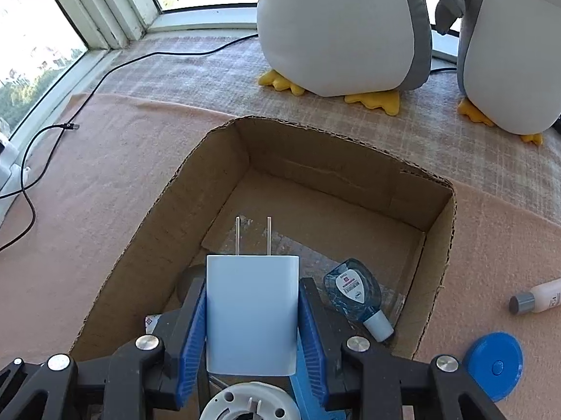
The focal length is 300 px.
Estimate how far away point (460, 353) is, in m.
0.150
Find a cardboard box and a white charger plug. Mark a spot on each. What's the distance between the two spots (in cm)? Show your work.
Cardboard box: pixel (338, 198), depth ≈ 22.3 cm
White charger plug: pixel (251, 291), depth ≈ 10.7 cm
Offset across the image ≈ 7.6 cm
Depth offset = 22.3 - 10.7 = 11.6 cm
Straight-line distance = √(offset across the image² + depth offset²) = √(7.6² + 11.6²) = 13.9 cm
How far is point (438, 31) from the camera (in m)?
0.197
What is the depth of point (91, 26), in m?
0.422
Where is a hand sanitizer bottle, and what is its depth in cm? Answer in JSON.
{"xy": [352, 286], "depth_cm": 17.0}
